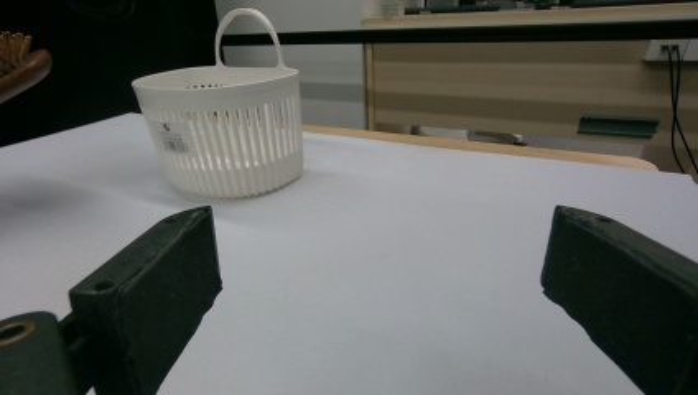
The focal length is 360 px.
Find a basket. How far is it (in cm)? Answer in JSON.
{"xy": [221, 111], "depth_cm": 28.5}
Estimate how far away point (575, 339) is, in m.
0.174
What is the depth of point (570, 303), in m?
0.086
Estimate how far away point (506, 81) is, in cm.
128.7
